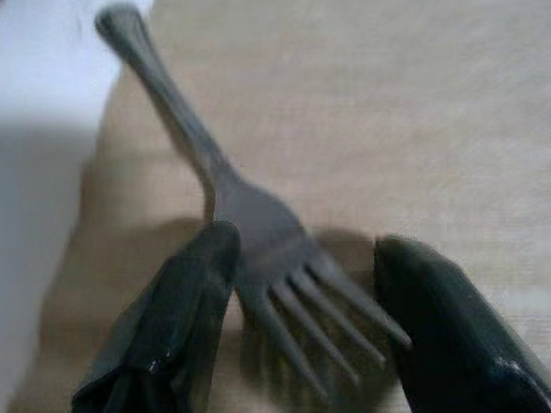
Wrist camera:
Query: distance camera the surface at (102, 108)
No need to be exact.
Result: ~15 centimetres
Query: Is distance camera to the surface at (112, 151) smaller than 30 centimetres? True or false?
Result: true
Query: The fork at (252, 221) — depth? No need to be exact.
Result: ~12 centimetres
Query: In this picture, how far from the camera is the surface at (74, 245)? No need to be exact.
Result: ~12 centimetres
